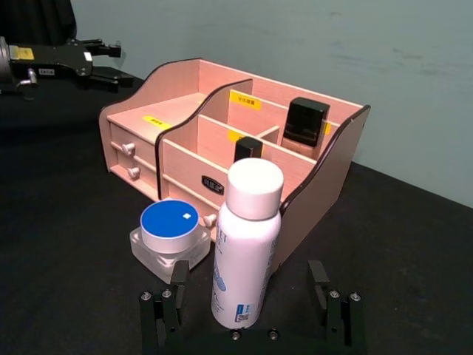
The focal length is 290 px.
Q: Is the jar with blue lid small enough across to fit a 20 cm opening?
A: yes
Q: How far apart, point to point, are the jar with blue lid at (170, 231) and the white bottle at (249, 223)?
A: 10.1 cm
